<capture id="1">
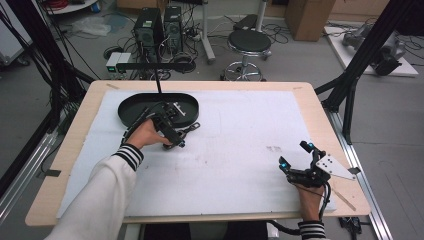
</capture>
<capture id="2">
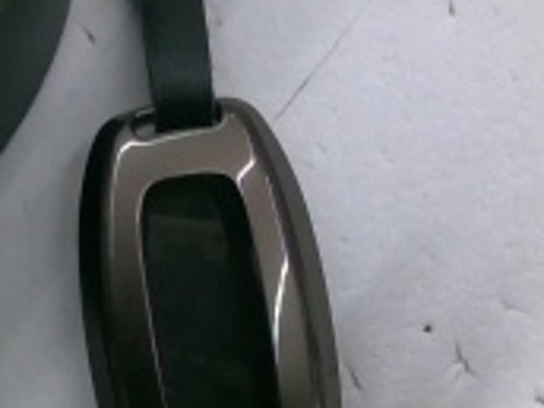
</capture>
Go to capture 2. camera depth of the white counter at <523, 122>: 14.2 centimetres
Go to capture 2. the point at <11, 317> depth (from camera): 12.3 centimetres
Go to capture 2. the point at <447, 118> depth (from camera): 14.0 centimetres
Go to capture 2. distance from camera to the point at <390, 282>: 13.4 centimetres
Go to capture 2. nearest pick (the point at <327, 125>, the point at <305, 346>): the point at <305, 346>
